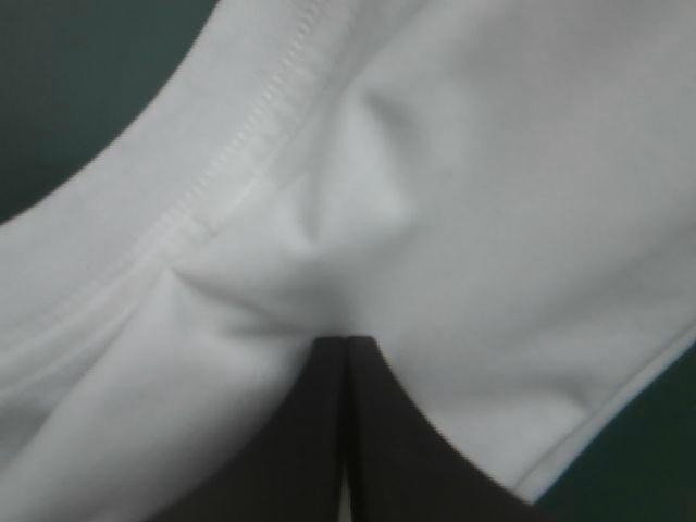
Input: Let me check the distance from the spot at x=33, y=119 to the spot at x=493, y=32.
[1] 22.5 centimetres [2] 10.5 centimetres [3] 48.1 centimetres
Output: 2
Input: Tell me how far into the scene the spot at x=493, y=32 sits, measured from the camera.
[1] 7.7 centimetres [2] 4.4 centimetres [3] 2.5 centimetres [4] 13.3 centimetres
Output: 4
Input: In this picture, how far from the camera is the spot at x=384, y=343?
[1] 72.3 centimetres [2] 13.0 centimetres [3] 40.8 centimetres [4] 23.0 centimetres
Output: 2
Input: How far do you reckon the spot at x=309, y=69 is from the spot at x=56, y=309?
[1] 4.4 centimetres [2] 12.2 centimetres [3] 7.4 centimetres [4] 2.7 centimetres
Output: 3
Input: Checking: how far is the spot at x=285, y=78 from my camera right now?
[1] 12.1 centimetres [2] 33.0 centimetres [3] 20.0 centimetres
Output: 1
